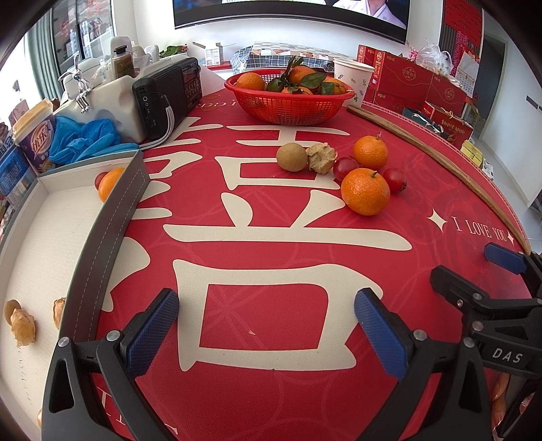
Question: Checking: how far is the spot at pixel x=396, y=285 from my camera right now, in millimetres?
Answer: approximately 116 mm

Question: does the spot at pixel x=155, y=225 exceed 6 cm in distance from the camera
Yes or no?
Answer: yes

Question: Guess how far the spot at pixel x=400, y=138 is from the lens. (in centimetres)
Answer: approximately 24.1 cm

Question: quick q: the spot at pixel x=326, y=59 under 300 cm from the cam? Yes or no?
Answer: yes

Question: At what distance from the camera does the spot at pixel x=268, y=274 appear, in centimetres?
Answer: approximately 12.3 cm

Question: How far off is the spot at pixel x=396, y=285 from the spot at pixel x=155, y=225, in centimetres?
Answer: approximately 18.0 cm

